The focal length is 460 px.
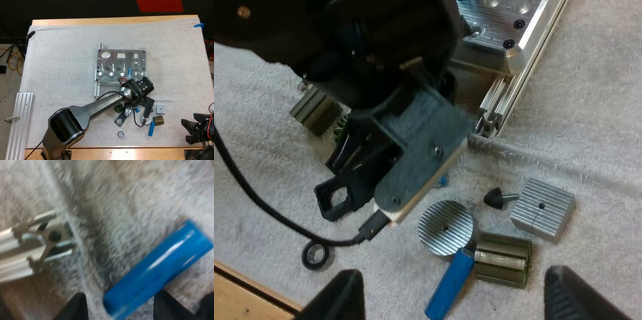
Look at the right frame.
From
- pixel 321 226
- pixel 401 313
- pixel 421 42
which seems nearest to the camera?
pixel 421 42

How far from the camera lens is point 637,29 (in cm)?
44.5

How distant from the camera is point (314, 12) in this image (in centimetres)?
24.2

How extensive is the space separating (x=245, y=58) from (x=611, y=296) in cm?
48.3

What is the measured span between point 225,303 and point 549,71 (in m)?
0.387

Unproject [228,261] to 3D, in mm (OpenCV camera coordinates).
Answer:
(-201, 103, 468)

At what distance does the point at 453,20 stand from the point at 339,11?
66 millimetres

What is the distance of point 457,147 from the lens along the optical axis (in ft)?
0.956

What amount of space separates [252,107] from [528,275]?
14.29 inches

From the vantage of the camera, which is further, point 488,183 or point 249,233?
point 249,233

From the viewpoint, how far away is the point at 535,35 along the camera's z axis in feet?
1.384

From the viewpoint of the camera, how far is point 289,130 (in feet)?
1.680

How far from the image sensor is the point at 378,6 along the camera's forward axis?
0.830 ft

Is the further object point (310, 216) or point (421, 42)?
point (310, 216)

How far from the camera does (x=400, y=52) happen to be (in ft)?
0.917

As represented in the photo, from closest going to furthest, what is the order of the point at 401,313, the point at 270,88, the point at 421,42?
the point at 421,42, the point at 401,313, the point at 270,88

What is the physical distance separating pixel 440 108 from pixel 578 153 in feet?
0.571

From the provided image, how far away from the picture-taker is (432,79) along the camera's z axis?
309 millimetres

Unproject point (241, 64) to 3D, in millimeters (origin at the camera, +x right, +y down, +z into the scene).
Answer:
(-228, -118, 573)

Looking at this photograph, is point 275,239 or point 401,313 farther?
point 275,239

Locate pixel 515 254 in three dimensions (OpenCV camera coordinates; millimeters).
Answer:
(68, 74, 358)

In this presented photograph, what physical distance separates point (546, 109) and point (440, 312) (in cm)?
21.0

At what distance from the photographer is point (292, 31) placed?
24.2 centimetres
